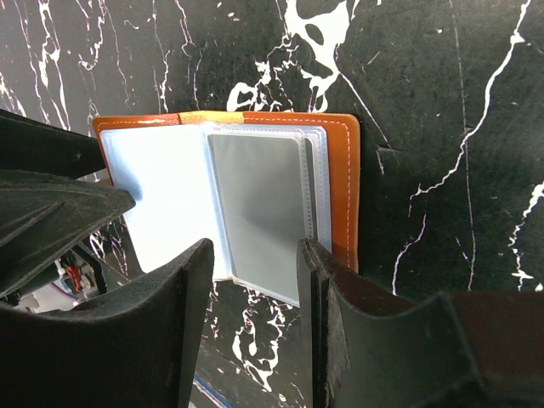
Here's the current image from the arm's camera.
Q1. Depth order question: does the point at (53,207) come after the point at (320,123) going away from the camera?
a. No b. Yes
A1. b

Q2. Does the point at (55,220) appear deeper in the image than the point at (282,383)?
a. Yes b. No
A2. b

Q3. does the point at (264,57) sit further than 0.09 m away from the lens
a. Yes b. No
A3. a

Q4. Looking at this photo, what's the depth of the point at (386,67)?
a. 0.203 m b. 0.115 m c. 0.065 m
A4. b

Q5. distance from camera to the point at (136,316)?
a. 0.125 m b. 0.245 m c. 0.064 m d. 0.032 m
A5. c

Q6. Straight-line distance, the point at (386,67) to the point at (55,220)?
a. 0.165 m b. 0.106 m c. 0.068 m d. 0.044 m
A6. a

